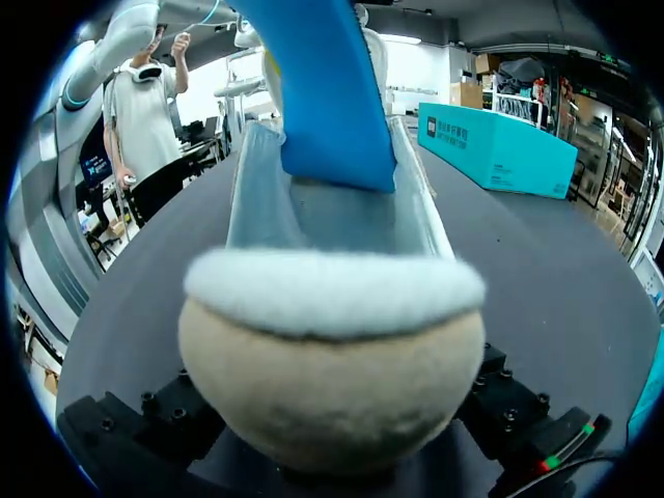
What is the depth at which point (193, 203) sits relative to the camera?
33.9 centimetres

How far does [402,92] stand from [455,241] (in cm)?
400.7

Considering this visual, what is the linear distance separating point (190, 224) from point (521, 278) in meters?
0.431

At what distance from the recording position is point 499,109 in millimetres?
2318

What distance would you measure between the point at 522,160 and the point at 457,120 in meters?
0.158

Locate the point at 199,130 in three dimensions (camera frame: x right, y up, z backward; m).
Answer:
(-2.325, 1.989, -2.444)

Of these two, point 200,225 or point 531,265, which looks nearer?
point 531,265

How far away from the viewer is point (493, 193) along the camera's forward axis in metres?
0.307

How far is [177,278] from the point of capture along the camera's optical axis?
0.599 feet

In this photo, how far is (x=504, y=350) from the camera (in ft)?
0.366

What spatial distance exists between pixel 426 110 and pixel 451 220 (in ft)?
1.424

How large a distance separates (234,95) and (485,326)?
6.918ft

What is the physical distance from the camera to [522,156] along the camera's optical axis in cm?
26.6

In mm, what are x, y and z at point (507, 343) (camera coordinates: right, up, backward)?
(115, -63, -115)

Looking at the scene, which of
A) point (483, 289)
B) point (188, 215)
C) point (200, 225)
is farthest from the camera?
point (188, 215)

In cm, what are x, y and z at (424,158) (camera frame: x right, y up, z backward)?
(18.4, 22.9, -45.3)

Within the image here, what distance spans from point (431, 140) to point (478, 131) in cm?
22.3

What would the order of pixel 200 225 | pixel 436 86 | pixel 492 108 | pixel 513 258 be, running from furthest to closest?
pixel 436 86
pixel 492 108
pixel 200 225
pixel 513 258

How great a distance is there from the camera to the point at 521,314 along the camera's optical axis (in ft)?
0.428

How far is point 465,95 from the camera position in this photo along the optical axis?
174.2 centimetres

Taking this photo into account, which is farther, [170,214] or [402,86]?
[402,86]

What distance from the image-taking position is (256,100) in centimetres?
307.1

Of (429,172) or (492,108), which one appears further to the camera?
(492,108)
